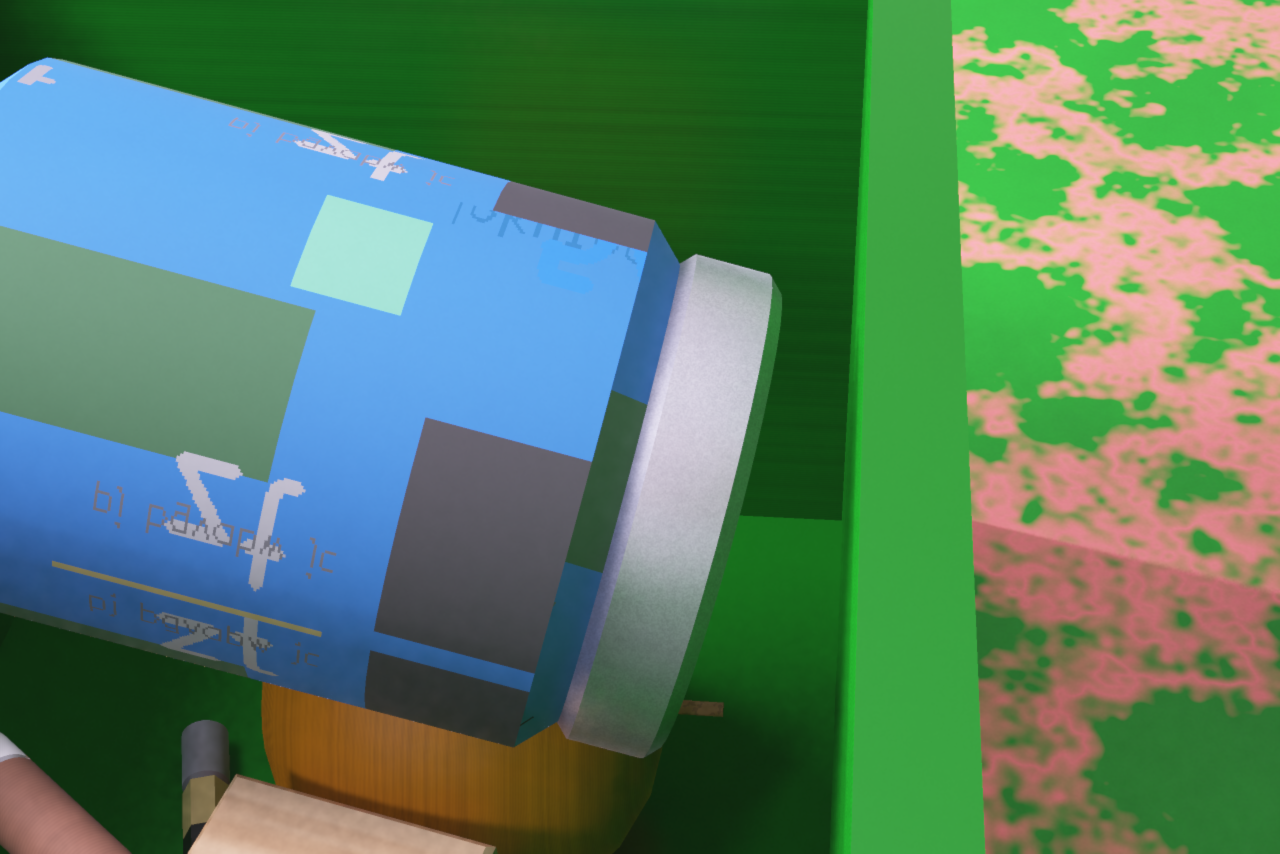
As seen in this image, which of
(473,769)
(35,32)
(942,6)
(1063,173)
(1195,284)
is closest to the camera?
(942,6)

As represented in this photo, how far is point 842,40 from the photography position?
0.344m

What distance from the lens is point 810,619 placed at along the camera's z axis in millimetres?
398

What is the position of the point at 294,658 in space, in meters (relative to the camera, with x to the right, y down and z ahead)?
(-0.046, 0.031, 0.247)

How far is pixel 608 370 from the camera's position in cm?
23.5

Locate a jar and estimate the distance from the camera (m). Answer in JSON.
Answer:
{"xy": [362, 415], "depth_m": 0.231}

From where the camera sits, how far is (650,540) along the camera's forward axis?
23.5 cm

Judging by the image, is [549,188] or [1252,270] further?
[1252,270]

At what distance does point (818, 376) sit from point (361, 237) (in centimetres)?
17.3

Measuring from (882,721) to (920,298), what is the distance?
0.061 m

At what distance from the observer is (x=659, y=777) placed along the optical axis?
1.205 ft

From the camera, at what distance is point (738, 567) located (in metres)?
0.411

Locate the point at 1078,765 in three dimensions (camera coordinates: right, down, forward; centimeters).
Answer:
(8.7, 6.7, 37.0)

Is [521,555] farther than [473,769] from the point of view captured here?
No

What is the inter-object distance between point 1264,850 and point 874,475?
208 mm

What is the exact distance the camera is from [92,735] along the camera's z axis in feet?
1.248

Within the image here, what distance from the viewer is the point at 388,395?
0.759ft

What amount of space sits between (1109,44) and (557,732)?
371mm
